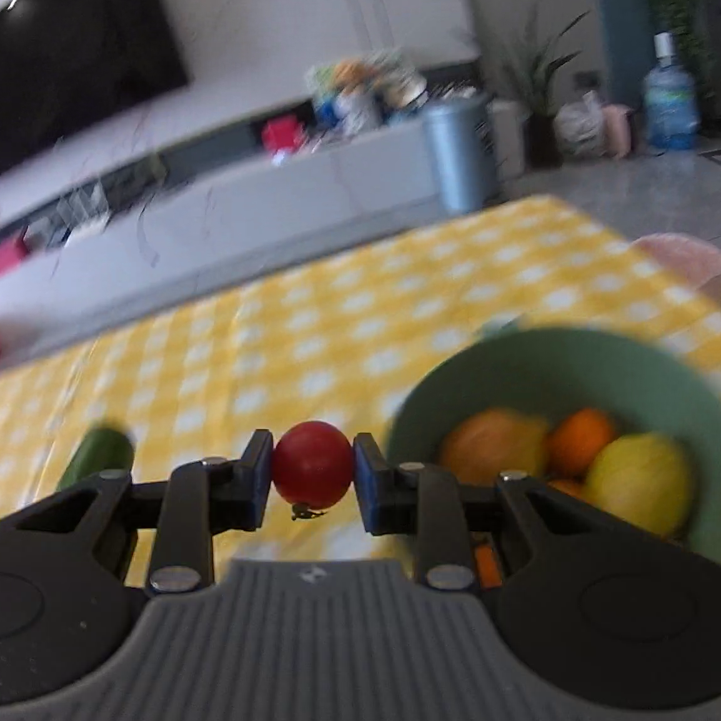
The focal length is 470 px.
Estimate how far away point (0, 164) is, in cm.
159.3
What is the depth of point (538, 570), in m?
0.056
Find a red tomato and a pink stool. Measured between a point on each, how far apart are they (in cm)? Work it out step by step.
Red tomato: at (312, 462), depth: about 12.7 cm
Pink stool: at (686, 256), depth: about 68.7 cm
Gap across the image: about 74.4 cm
Depth gap = 68.7 - 12.7 = 56.0 cm
Total distance = sqrt(gap across the image^2 + depth gap^2) = sqrt(74.4^2 + 56.0^2) = 93.1 cm
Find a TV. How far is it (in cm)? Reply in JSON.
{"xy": [47, 61], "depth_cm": 142.0}
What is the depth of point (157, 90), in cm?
157.1
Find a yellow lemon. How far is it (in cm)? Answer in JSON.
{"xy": [637, 484], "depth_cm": 18.1}
